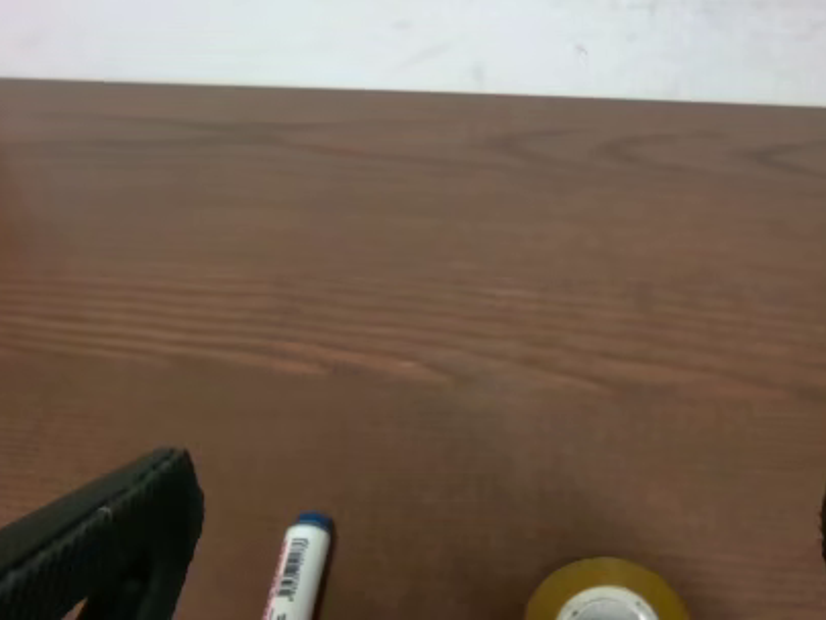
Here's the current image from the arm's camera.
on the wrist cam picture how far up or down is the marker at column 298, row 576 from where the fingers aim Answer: 12.1 centimetres down.
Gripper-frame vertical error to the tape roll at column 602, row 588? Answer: 11.9 centimetres down.
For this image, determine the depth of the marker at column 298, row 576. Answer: Around 22.0 centimetres.
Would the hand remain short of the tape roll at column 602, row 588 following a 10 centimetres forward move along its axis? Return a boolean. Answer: False
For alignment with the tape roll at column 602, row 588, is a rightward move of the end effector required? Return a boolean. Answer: True
